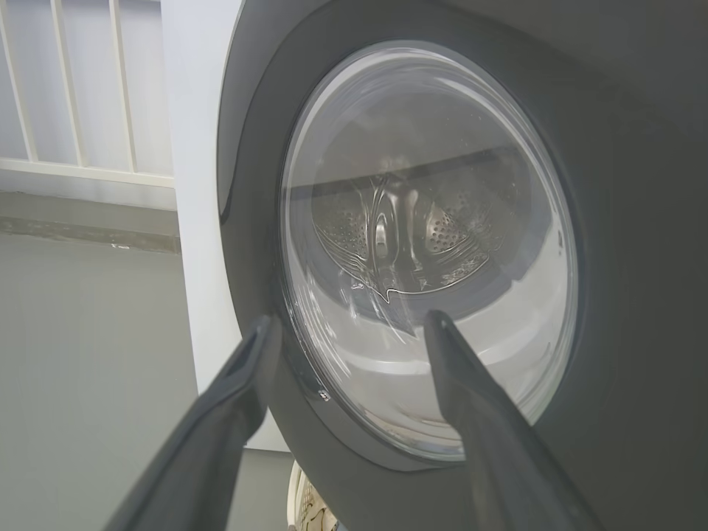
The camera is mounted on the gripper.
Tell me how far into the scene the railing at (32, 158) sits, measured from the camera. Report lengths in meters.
About 1.149 meters.

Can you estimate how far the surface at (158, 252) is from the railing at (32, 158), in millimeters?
About 492 millimeters.

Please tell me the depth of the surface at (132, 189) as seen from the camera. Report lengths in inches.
About 49.9 inches.

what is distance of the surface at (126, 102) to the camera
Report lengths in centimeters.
About 107.5 centimeters.

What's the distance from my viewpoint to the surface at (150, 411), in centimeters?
About 67.6 centimeters.

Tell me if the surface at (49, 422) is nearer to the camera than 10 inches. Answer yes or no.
No.

